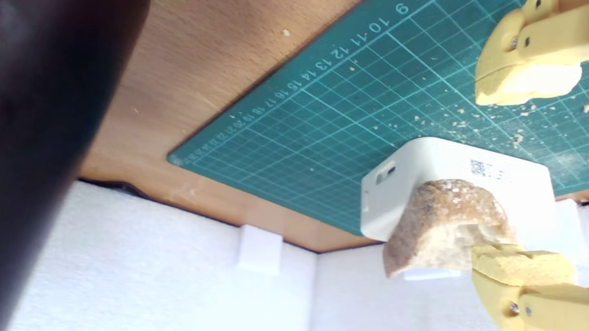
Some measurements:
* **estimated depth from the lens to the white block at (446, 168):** 29.8 cm
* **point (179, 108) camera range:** 31.0 cm
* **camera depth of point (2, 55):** 8.8 cm
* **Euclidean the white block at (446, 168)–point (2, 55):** 28.6 cm
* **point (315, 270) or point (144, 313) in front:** point (144, 313)
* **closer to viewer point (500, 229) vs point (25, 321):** point (500, 229)
